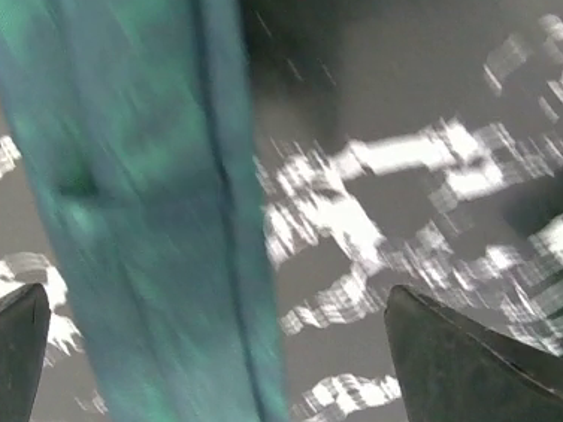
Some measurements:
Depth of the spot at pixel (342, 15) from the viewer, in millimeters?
147 millimeters

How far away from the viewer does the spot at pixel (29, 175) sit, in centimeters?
16.2 centimeters

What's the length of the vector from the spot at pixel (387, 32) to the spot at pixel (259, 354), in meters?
0.124 meters

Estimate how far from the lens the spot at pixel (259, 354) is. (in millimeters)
218 millimeters

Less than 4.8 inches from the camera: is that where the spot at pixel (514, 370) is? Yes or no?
Yes

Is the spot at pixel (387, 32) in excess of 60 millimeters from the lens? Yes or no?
Yes

